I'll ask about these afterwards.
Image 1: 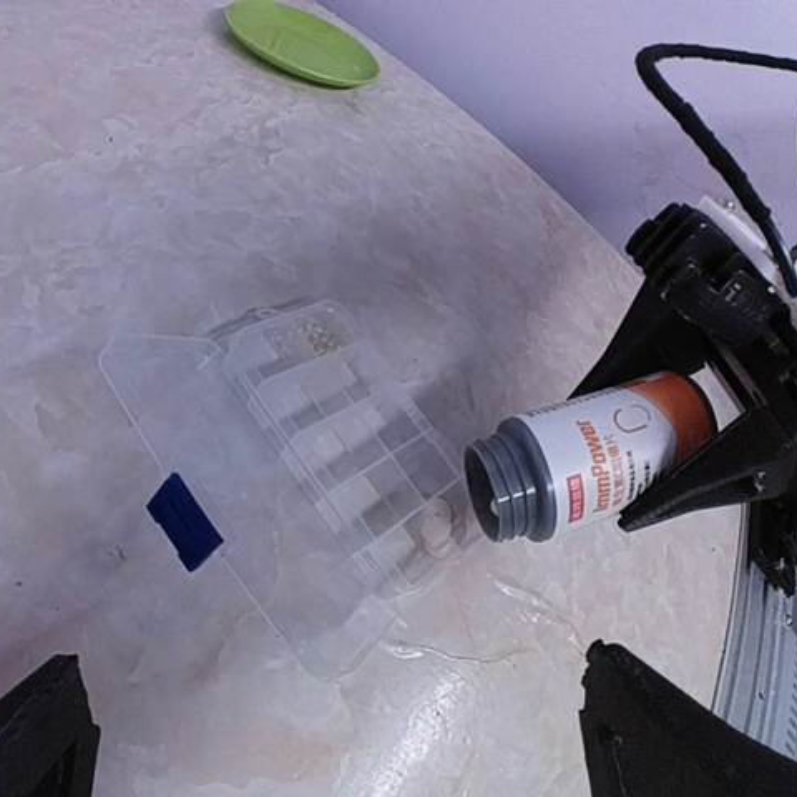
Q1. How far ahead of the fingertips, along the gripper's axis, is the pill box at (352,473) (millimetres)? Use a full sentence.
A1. Along the tool axis, the pill box at (352,473) sits beyond the tool tip by 147 millimetres.

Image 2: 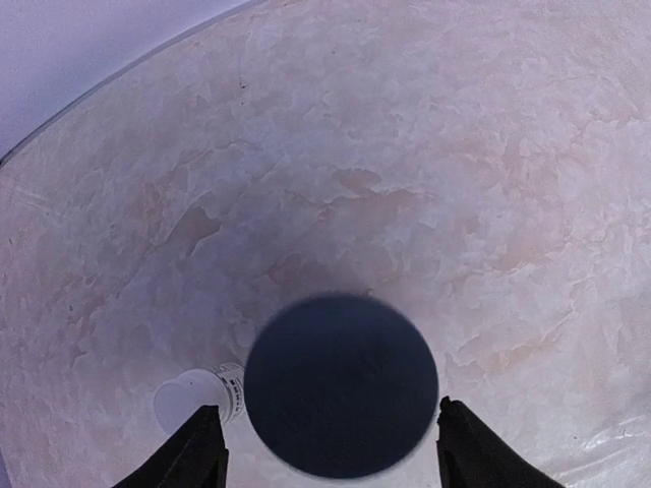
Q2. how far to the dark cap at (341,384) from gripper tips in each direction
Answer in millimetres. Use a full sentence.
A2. My fingers reach the dark cap at (341,384) once I move 3 millimetres right, 3 millimetres up and 12 millimetres forward.

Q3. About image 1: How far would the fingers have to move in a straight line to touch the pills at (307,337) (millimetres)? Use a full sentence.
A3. The distance from the fingertips to the pills at (307,337) is 202 millimetres.

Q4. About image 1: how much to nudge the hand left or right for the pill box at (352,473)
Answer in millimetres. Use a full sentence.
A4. Relative to the jaws, the side-to-side position of the pill box at (352,473) is 10 millimetres right.

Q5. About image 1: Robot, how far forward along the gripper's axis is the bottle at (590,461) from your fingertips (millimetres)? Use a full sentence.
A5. The bottle at (590,461) lies ahead of the gripper tips, along the gripper axis, by 99 millimetres.

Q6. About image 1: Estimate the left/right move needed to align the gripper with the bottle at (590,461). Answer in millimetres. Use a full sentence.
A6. Centering the tool tip on the bottle at (590,461) calls for a sideways translation of 91 millimetres right.

